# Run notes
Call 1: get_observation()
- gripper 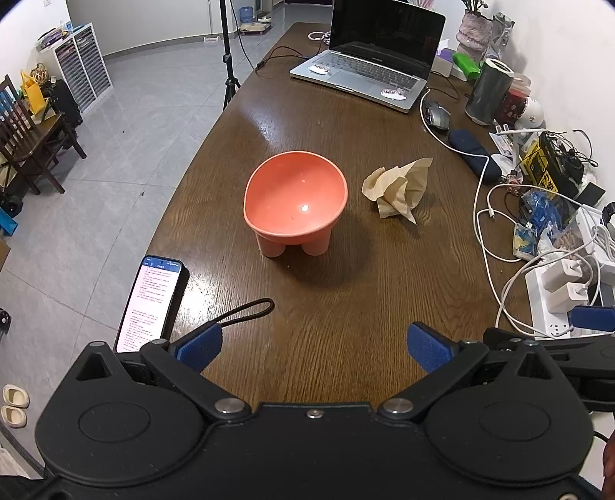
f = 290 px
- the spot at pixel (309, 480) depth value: 4 centimetres
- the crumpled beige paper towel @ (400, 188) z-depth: 40 centimetres
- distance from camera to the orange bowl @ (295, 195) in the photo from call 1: 40 centimetres
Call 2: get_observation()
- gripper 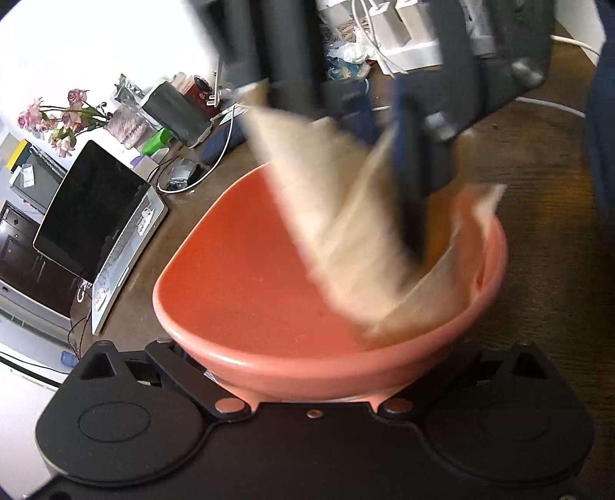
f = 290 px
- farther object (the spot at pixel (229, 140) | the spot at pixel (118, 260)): the spot at pixel (118, 260)
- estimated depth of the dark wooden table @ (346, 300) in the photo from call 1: 38 centimetres
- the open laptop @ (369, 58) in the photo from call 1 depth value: 70 centimetres
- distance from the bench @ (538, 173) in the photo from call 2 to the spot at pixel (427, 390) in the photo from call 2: 19 centimetres
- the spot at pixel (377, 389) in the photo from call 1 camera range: 33 centimetres
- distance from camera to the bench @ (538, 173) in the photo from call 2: 15 centimetres
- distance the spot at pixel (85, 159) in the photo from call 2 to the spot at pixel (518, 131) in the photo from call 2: 79 centimetres
